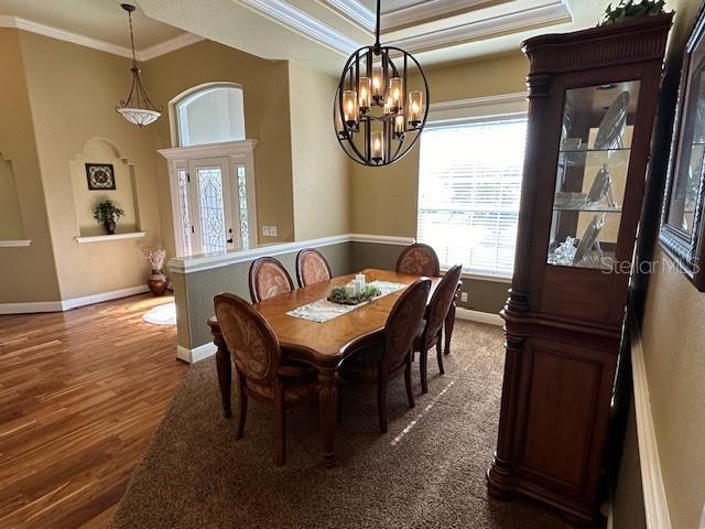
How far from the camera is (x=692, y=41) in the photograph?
1046 millimetres

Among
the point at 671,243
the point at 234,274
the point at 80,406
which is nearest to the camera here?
the point at 671,243

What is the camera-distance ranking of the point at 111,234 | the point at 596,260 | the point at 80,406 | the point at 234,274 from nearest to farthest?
1. the point at 596,260
2. the point at 80,406
3. the point at 234,274
4. the point at 111,234

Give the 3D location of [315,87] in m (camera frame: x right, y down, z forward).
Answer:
(-0.43, -2.07, 4.41)

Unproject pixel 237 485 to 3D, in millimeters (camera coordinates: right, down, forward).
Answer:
(-615, 1181, 2016)

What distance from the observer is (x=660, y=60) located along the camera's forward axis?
1.40 meters

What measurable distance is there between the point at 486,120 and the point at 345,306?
272 centimetres

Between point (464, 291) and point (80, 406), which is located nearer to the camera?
point (80, 406)

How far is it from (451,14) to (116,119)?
4.72 meters

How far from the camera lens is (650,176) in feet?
5.54

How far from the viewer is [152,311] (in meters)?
5.06

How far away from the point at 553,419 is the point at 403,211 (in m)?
3.31

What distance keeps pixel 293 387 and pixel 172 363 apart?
75.4 inches

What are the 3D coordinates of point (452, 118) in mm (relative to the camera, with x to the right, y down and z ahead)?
(1116, -1633, 4219)

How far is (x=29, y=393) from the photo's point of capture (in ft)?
9.80

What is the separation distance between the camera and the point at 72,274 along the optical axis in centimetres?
513

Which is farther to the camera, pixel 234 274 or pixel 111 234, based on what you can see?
pixel 111 234

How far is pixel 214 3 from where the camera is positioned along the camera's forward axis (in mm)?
2789

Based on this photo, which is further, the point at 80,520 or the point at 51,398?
the point at 51,398

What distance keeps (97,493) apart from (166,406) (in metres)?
0.81

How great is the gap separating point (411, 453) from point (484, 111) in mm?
3426

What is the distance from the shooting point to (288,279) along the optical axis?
3.22 metres

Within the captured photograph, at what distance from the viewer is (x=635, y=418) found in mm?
1430
